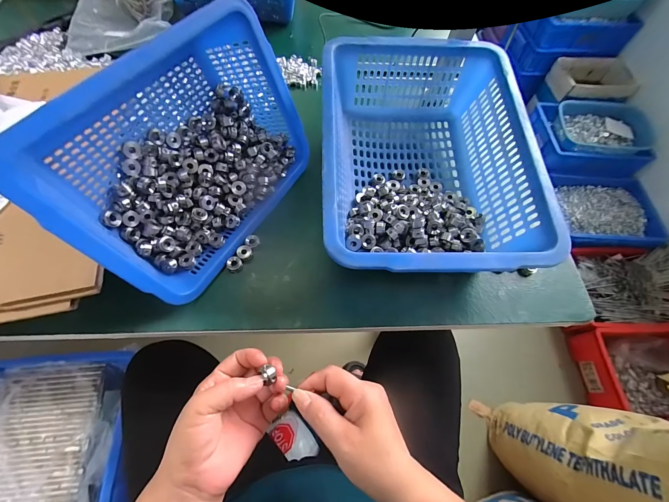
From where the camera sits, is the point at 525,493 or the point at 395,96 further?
the point at 525,493

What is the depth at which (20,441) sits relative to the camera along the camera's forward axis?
0.582 metres

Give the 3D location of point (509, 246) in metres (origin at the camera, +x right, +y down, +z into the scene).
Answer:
(0.230, -0.006, 0.390)

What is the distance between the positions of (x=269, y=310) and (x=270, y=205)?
0.155m

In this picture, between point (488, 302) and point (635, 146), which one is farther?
point (635, 146)

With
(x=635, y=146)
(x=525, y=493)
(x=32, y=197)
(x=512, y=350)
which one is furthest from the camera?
(x=635, y=146)

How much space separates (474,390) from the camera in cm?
109.4

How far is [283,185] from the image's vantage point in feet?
1.500

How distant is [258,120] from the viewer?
0.453 metres

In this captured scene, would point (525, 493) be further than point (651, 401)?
No

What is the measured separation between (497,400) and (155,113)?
1.238 m

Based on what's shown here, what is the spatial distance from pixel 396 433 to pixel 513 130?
39.9cm

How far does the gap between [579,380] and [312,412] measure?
130.6 cm

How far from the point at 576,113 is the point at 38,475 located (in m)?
2.106

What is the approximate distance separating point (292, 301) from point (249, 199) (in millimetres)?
163

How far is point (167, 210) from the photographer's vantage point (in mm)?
392

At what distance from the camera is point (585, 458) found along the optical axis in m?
0.671

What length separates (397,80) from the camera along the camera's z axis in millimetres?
479

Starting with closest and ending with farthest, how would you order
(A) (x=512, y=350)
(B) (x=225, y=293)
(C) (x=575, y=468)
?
(B) (x=225, y=293)
(C) (x=575, y=468)
(A) (x=512, y=350)

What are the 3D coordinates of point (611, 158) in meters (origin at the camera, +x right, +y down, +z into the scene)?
(1.150, -0.384, 1.231)

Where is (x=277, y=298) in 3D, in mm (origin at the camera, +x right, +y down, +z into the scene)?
(-76, 63, 394)

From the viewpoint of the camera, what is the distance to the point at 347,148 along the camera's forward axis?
49.1 centimetres

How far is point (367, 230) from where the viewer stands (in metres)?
0.389
